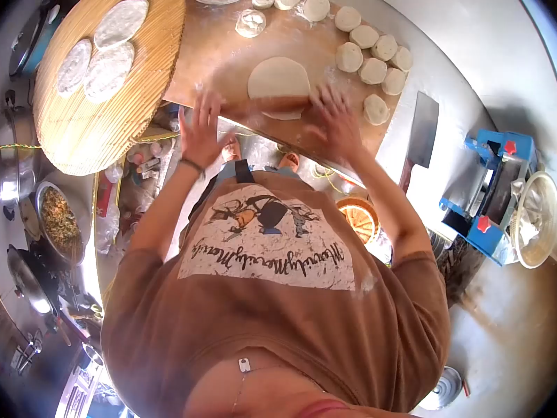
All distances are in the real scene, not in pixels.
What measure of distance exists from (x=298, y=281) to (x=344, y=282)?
0.155 feet

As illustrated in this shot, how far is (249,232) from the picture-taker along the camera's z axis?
0.782ft

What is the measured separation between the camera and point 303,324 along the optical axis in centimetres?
17.0

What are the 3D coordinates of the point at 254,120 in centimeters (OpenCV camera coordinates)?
(-5.3, -19.8, 45.1)

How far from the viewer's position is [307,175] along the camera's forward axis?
4.591 feet

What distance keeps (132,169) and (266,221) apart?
145.1 centimetres

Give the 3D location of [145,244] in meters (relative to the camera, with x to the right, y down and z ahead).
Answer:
(-0.212, 0.057, 0.291)

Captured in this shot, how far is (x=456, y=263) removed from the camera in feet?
6.44

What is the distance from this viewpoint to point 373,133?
1.531ft

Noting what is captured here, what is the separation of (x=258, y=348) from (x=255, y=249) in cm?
10.0

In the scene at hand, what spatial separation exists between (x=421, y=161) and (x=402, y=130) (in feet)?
0.39

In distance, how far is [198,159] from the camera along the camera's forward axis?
0.36 metres

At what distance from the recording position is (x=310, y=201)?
372mm

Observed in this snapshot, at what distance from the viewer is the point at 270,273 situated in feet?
0.65

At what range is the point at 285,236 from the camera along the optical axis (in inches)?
9.20

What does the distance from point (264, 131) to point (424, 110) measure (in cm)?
46.7

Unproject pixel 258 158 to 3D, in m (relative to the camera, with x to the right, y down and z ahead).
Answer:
(-0.125, -0.318, 1.339)
